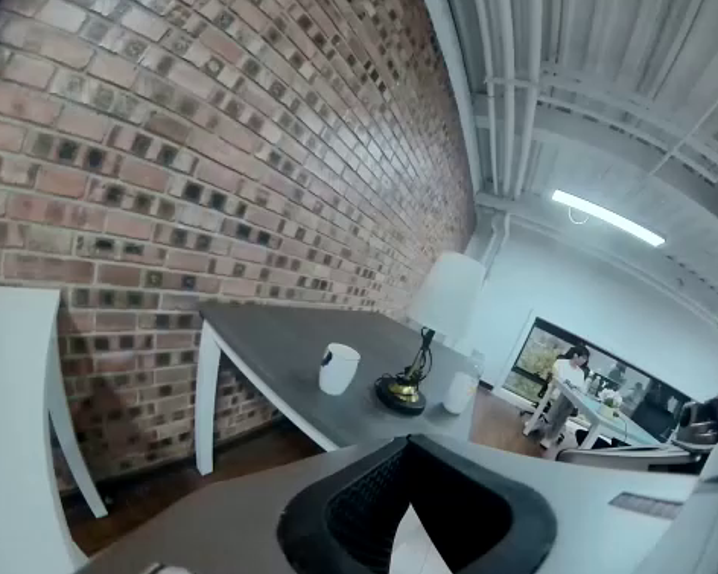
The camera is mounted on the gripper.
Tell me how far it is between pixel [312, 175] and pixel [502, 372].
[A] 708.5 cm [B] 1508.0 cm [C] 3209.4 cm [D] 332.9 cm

D

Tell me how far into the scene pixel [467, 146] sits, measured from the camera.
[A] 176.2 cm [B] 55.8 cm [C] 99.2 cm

A

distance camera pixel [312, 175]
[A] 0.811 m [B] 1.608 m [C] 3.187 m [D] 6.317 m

A

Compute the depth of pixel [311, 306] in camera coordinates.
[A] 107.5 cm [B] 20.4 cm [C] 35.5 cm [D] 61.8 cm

A

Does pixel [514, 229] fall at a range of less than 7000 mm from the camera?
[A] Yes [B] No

A

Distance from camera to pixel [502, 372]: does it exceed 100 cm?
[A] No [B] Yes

B

